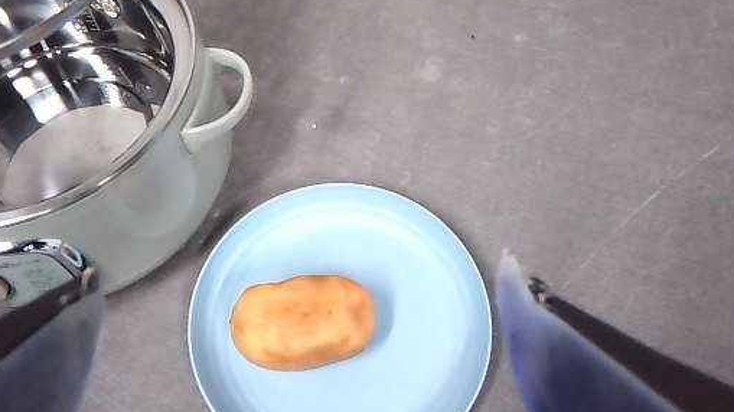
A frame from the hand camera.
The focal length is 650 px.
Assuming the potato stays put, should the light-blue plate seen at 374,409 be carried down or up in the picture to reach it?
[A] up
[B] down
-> A
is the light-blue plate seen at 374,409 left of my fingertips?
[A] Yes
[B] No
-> B
